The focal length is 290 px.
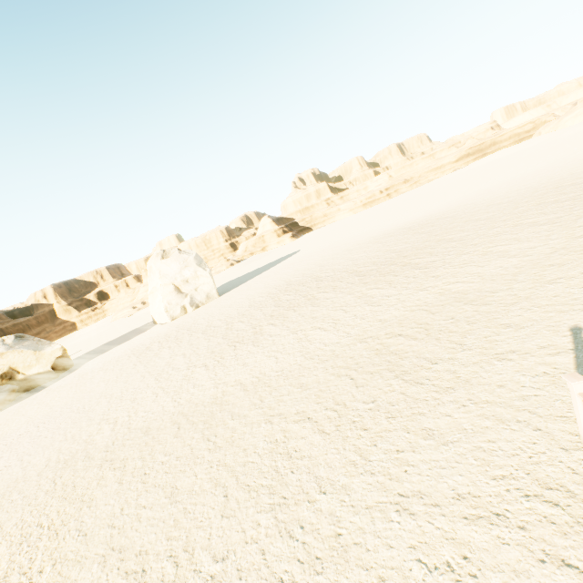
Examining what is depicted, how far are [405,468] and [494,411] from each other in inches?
70.4

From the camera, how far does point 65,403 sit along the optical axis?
1606cm

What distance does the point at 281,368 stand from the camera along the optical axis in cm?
944

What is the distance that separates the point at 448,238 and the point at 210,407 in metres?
15.3

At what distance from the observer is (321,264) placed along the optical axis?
25.6m

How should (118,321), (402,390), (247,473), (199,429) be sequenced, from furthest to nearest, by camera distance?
(118,321) → (199,429) → (402,390) → (247,473)

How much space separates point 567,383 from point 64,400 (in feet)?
71.0

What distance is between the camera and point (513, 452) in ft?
13.4

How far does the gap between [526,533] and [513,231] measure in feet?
44.2

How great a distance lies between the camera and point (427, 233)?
20047mm

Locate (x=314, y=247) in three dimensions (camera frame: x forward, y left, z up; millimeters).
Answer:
(42062, -3352, 6375)

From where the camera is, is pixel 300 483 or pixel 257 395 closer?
pixel 300 483

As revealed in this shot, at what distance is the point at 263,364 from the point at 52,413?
42.8 ft

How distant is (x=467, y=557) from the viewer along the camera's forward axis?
10.6ft

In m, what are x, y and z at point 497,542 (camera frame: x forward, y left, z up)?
(3.24, -2.29, -2.79)

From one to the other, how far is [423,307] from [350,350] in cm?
293

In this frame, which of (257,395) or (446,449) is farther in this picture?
(257,395)

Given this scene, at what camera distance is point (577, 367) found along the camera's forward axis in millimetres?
4973

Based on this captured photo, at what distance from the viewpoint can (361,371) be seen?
7.48 metres

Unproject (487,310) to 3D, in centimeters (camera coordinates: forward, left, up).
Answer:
(782, -526, -50)

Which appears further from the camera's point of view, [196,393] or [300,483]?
[196,393]

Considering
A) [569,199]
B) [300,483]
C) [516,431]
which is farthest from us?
[569,199]

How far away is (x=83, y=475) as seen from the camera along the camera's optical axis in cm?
806
